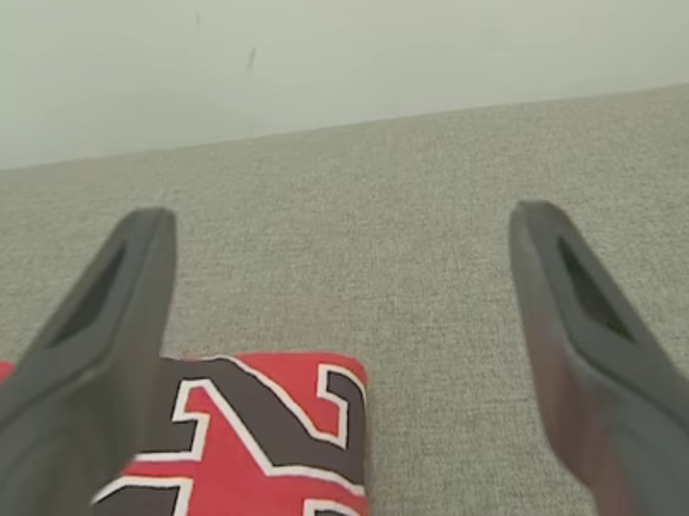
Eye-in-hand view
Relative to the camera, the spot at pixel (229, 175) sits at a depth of 44.1 cm.
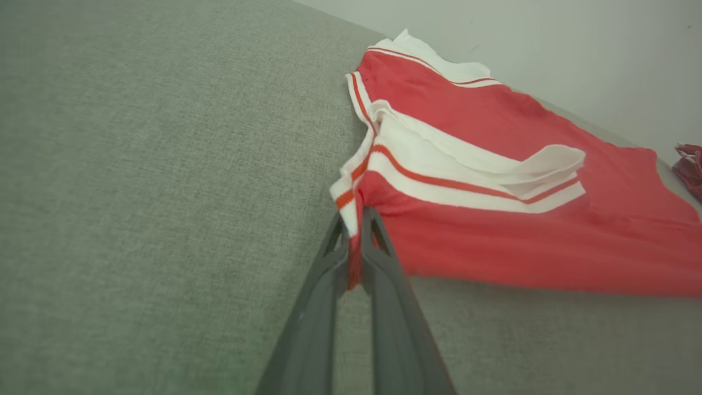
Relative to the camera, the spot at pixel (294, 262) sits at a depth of 12.8 cm.
